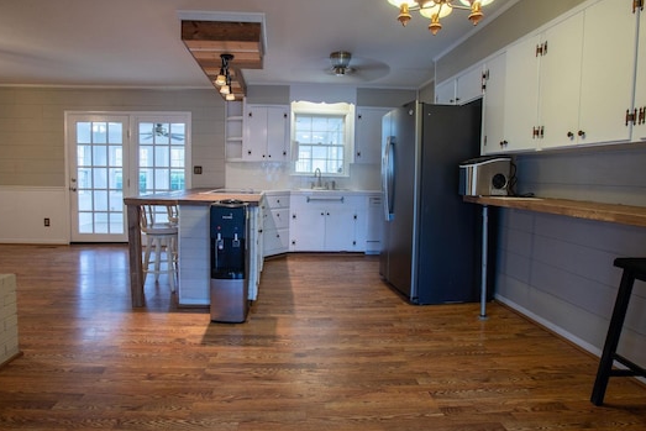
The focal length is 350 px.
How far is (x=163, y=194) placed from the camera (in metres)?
3.31

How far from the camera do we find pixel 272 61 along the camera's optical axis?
4.12 meters

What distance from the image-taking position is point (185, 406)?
5.61ft

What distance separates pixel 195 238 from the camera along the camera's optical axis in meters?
2.86

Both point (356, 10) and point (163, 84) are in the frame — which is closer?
point (356, 10)

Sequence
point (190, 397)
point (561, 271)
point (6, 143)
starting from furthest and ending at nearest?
point (6, 143)
point (561, 271)
point (190, 397)

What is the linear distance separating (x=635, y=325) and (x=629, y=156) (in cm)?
97

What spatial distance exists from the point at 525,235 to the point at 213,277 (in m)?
2.56

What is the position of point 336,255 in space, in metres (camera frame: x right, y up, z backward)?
(0.18, -0.56, -5.08)

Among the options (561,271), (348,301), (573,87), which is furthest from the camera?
(348,301)

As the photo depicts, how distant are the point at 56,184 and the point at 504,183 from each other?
6037 mm

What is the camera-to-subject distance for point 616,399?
197 centimetres

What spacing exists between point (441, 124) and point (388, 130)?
0.64 metres

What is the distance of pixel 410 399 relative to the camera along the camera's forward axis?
1.87 metres

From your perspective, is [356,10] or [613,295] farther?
[356,10]

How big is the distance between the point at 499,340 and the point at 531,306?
589mm

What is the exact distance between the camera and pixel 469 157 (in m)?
3.17

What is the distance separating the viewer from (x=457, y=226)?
320cm

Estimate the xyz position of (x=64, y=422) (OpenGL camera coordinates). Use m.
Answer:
(-1.18, -0.94, -1.56)

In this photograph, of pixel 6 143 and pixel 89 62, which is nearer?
pixel 89 62

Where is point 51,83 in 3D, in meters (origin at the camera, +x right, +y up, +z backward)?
(-4.09, 1.99, -4.93)

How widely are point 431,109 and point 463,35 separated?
971mm

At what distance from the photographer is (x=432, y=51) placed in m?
3.81
